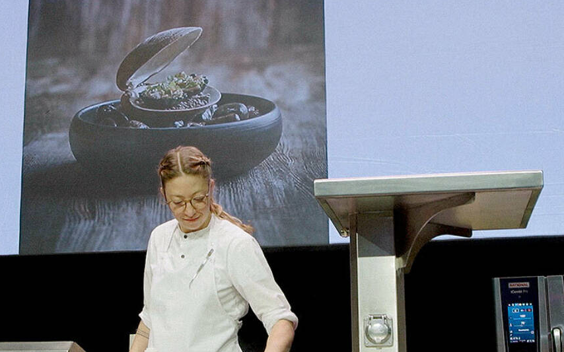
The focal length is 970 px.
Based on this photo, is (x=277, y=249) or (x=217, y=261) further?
(x=277, y=249)

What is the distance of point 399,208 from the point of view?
169 centimetres

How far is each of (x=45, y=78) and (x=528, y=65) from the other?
1.71m

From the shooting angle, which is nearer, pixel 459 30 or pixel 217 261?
pixel 217 261

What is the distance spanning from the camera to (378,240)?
1.65 m

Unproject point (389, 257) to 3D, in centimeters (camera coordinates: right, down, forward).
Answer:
(18, 14, 164)

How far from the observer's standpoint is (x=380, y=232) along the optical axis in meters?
1.65

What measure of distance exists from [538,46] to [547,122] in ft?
0.87

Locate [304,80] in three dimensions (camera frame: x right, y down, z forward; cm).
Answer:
(8, -33, 340)

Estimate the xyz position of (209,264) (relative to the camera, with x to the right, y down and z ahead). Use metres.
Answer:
(-0.21, 0.25, 2.76)

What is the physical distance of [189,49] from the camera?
3509 millimetres

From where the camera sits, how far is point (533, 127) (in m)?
3.21

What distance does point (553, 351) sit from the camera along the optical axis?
2.94m

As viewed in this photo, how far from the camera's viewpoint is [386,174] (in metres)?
3.28

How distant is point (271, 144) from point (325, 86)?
28cm

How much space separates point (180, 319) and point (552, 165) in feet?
4.33

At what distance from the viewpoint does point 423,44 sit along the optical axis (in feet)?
11.0

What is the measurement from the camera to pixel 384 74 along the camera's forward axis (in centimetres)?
335

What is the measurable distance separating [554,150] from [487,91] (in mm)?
294

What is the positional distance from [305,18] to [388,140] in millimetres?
538

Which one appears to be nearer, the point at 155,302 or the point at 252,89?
the point at 155,302
